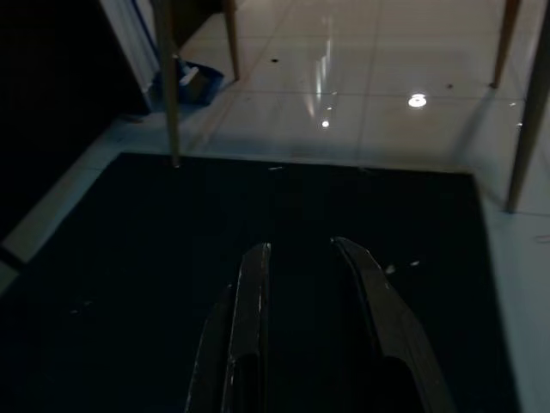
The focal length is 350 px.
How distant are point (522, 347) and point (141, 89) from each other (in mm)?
1478

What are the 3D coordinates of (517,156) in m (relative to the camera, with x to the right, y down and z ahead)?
(0.576, -0.113, 0.839)

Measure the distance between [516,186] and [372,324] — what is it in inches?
39.36

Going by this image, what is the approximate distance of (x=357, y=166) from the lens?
1.12 metres

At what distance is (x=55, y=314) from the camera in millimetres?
926

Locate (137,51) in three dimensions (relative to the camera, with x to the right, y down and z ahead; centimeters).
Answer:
(-55.0, -60.4, 139.1)

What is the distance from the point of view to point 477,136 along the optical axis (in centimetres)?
113.4

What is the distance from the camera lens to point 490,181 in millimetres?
1003

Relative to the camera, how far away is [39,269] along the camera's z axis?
3.378 ft

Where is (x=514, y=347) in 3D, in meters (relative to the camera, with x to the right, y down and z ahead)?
(0.489, 0.295, 0.726)

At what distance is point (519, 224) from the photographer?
2.969 feet

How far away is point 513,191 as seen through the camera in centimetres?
89.3

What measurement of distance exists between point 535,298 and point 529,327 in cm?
7.3

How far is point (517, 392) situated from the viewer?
67.4 centimetres

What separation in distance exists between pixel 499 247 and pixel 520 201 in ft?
0.56

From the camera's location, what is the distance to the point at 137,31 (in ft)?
4.52

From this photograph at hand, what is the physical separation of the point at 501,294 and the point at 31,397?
109.5cm

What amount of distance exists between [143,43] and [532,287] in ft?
5.00
